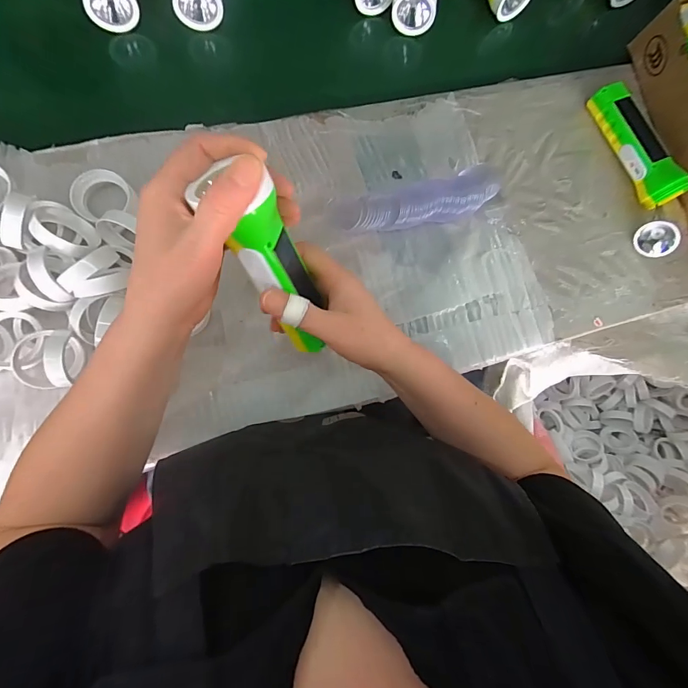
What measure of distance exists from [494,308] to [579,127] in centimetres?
24.3

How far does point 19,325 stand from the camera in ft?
1.21

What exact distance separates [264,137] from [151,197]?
240 millimetres

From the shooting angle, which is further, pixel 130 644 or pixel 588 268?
pixel 588 268

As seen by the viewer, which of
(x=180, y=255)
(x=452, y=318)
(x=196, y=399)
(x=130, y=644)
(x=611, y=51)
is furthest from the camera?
(x=611, y=51)

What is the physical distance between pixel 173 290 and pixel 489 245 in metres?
0.35

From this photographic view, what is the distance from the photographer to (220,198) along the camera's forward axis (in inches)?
8.18

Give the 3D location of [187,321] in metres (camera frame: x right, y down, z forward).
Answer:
(-0.107, -0.016, 0.267)

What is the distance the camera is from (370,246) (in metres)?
0.43

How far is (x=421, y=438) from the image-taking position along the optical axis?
0.32 meters

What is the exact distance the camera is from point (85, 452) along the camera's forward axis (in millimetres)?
276

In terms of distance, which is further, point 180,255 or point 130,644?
point 180,255

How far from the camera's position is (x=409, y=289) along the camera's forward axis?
0.43 metres

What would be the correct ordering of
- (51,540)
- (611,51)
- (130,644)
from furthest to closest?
(611,51) → (51,540) → (130,644)

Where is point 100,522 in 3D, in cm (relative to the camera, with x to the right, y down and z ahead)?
(-17.6, 12.9, 28.7)

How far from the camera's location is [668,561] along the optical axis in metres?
0.54

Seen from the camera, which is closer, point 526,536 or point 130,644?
point 130,644

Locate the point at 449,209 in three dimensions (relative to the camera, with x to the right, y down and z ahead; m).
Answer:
(0.116, -0.148, 0.417)

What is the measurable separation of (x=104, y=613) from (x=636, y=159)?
0.61 meters

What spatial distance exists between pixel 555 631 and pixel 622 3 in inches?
25.83

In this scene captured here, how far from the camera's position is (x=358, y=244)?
16.77 inches

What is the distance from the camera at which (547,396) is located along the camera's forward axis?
65.0 centimetres

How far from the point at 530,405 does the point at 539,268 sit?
0.20m
